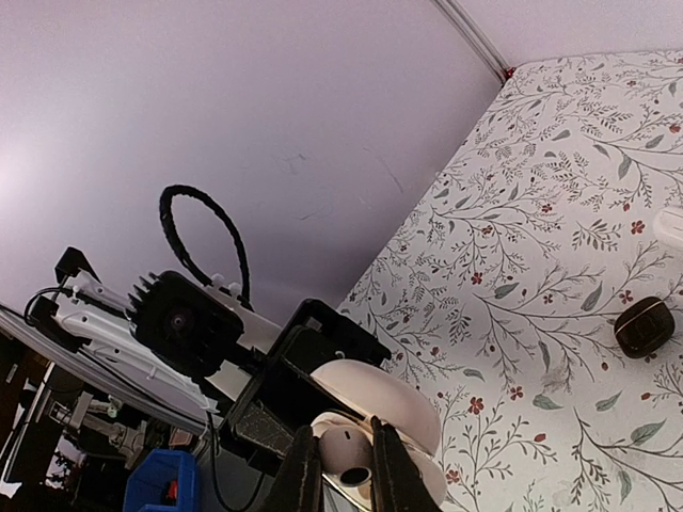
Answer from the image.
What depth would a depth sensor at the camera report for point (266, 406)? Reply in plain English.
Close to 6.3 inches.
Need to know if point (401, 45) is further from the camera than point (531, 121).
Yes
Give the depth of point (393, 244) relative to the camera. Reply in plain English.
The depth is 24.9 inches.
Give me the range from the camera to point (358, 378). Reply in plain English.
It's 4.3 inches away.
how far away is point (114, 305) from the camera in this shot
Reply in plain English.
12.1 inches from the camera.
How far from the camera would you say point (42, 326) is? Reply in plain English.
It's about 12.0 inches away.
